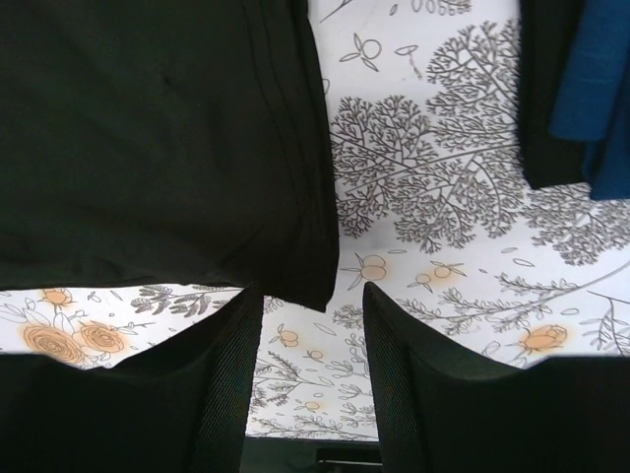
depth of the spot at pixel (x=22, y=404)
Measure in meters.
0.033 meters
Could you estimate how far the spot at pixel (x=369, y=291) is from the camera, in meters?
0.134 meters
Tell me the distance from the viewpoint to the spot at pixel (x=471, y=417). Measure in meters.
0.051 meters
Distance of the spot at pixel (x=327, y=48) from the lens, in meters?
0.122 meters
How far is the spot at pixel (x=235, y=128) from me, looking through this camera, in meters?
0.139 meters
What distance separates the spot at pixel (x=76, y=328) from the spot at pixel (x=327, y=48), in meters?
0.219 meters
